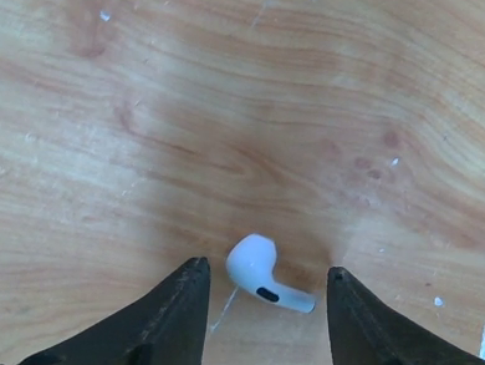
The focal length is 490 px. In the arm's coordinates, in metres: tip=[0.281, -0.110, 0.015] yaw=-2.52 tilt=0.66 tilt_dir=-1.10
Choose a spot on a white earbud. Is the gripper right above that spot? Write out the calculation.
White earbud: at (251, 259)
Spot straight below the gripper: (263, 275)
Error right in the image ≈ -0.004 m
Error up in the image ≈ 0.005 m
Image right, in the arm's axes = (cos(yaw), sin(yaw)) = (cos(-2.52), sin(-2.52)) = (-0.813, -0.582)
Image up, in the arm's axes = (-sin(yaw), cos(yaw)) = (0.582, -0.813)
Move = error right · image right + error up · image up = -0.004 · (-0.813, -0.582) + 0.005 · (0.582, -0.813) = (0.006, -0.002) m
Goal = tip + move = (0.281, -0.110) + (0.006, -0.002) = (0.287, -0.112) m
Length of the move = √(0.006² + (-0.002)²) = 0.006 m
Lined up (within 0.02 m)? 0.006 < 0.02, so yes
